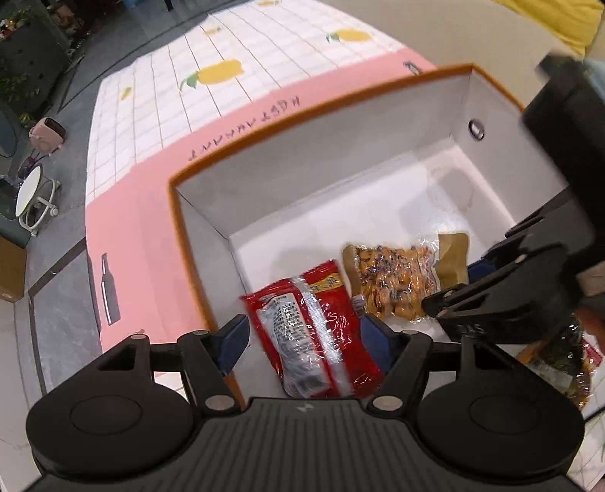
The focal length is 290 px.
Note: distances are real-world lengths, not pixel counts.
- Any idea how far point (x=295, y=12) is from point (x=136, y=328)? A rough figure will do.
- about 26 inches
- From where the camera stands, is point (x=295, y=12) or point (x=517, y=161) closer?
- point (x=517, y=161)
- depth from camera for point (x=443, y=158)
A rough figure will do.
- about 11 inches
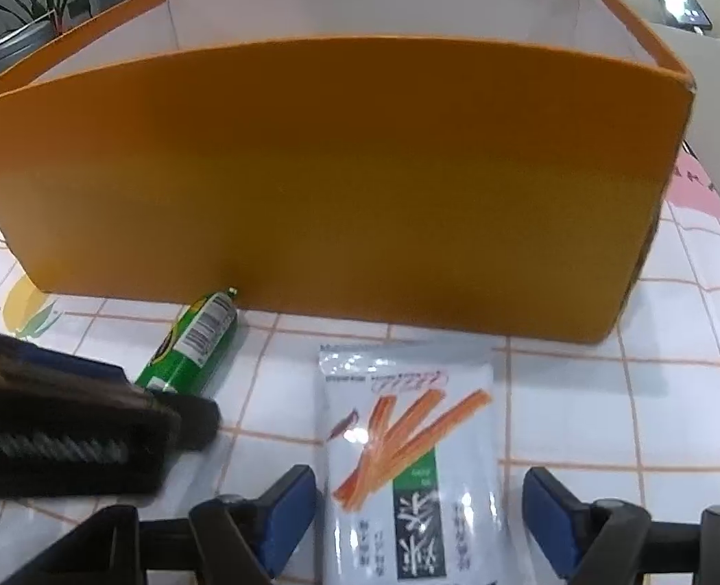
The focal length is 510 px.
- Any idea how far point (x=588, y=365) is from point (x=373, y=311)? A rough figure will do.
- about 3 inches
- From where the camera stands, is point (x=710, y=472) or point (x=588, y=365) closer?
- point (x=710, y=472)
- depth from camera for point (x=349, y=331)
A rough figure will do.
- about 8 inches
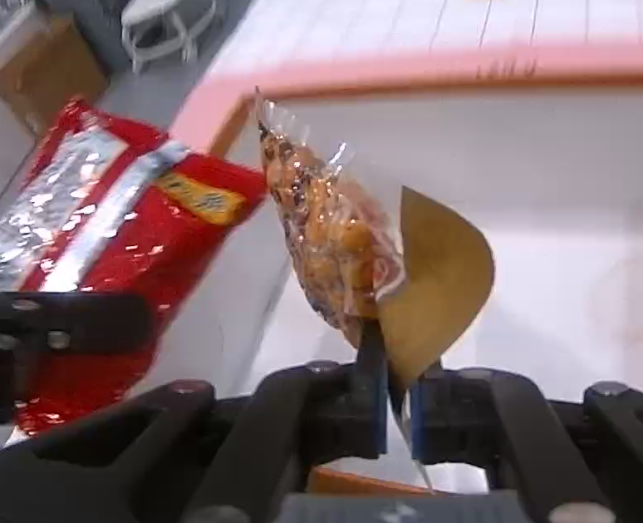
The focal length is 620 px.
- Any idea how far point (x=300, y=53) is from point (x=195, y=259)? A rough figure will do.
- about 18 inches
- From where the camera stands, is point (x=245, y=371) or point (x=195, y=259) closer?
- point (x=195, y=259)
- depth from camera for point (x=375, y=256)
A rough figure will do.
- about 5 inches
